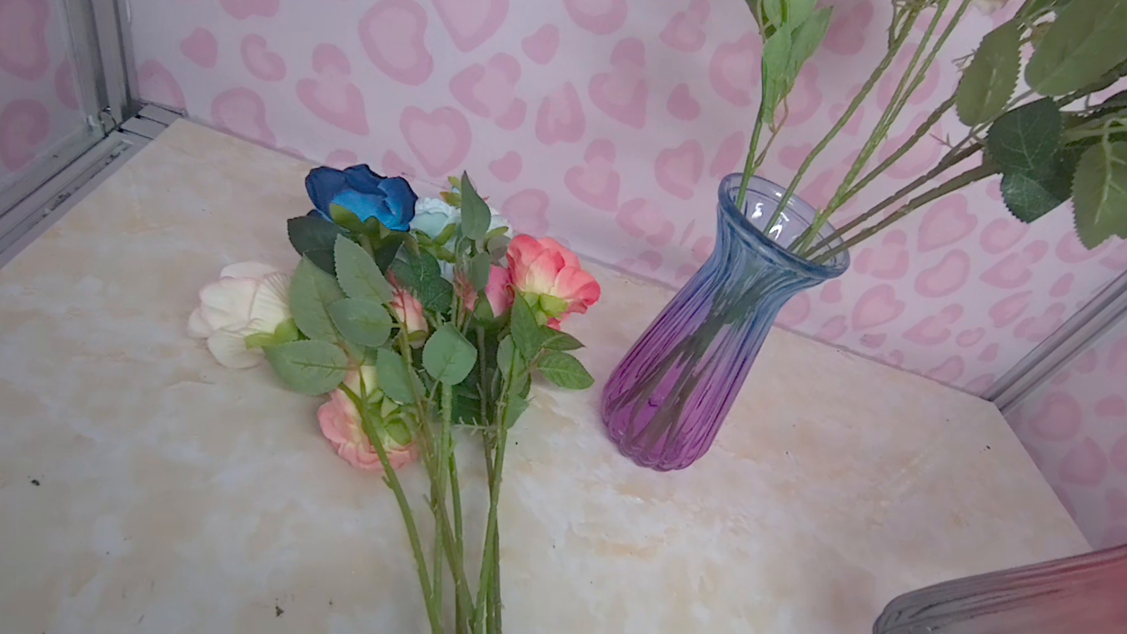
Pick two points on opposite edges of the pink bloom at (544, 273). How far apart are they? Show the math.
Physical span ~ 8.3 cm
Opposite edges: (511, 243), (585, 310)
Span in pixels = sqrt((585 - 511)**2 + (310 - 243)**2) = 100 px
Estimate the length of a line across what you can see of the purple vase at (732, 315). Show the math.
Physical span ~ 23.1 cm
Opposite edges: (646, 466), (799, 198)
Span in pixels = sqrt((799 - 646)**2 + (466 - 198)**2) = 309 px
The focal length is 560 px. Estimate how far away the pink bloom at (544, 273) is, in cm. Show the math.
Depth = focal length * physical span / span in pixels = 560 * 8.3 / 100 = 46.5 cm
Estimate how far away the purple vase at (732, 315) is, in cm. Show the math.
Depth = focal length * physical span / span in pixels = 560 * 23.1 / 309 = 41.9 cm
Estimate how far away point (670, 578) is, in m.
0.424
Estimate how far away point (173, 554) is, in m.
0.306
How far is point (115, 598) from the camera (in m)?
0.283
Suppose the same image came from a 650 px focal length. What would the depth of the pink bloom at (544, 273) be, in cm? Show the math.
Depth = focal length * physical span / span in pixels = 650 * 8.3 / 100 = 54.0 cm
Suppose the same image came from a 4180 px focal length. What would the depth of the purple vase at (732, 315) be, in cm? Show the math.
Depth = focal length * physical span / span in pixels = 4180 * 23.1 / 309 = 312.5 cm
